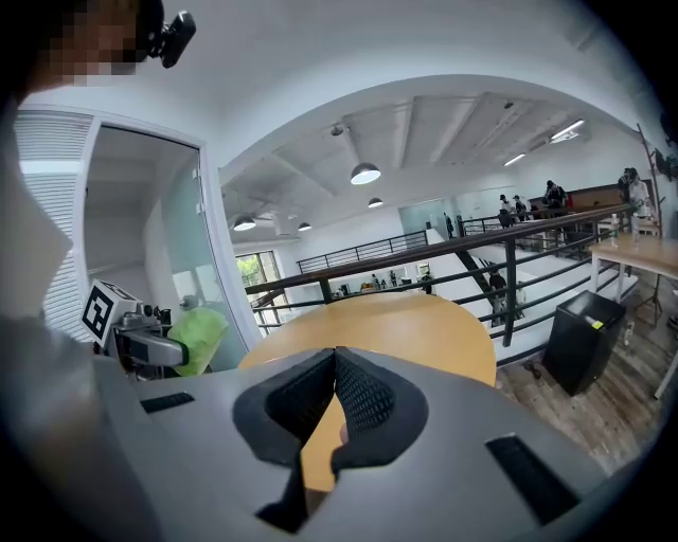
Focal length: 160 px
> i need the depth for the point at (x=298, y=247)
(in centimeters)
753.9
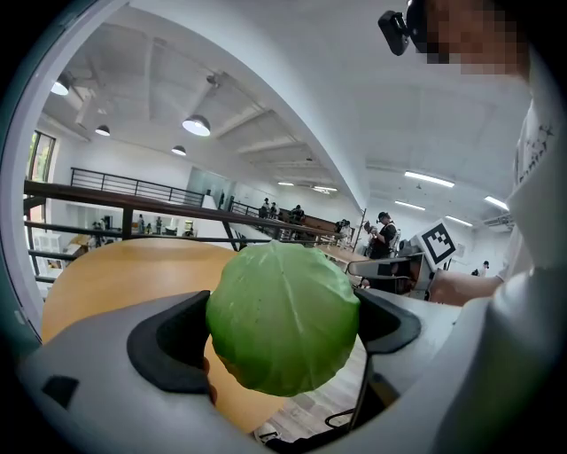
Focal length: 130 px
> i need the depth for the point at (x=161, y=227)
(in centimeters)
470.6
